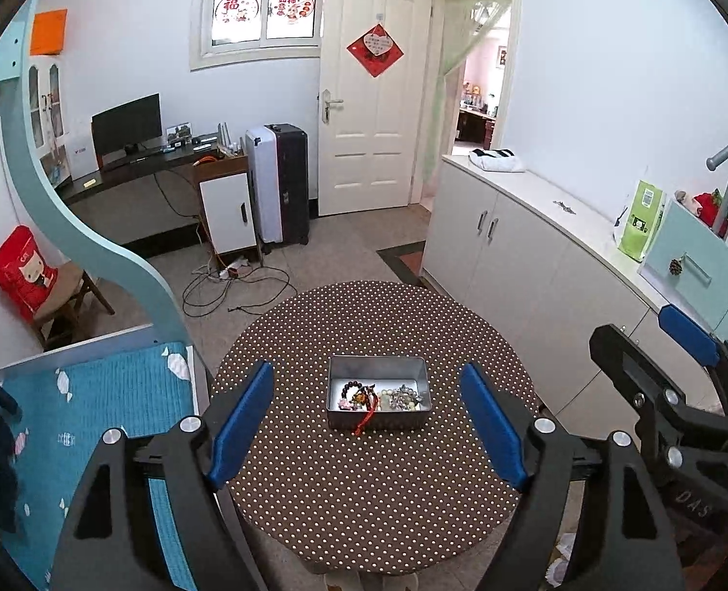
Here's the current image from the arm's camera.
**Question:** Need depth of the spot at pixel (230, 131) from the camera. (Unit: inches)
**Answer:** Looks like 62 in.

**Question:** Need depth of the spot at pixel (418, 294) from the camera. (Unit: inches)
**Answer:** Looks like 25 in.

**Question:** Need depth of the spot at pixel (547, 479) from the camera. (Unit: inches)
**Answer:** Looks like 2 in.

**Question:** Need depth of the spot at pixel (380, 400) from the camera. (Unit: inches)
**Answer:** Looks like 17 in.

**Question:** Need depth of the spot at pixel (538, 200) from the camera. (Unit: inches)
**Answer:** Looks like 39 in.

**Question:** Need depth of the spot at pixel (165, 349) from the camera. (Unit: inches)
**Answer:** Looks like 29 in.

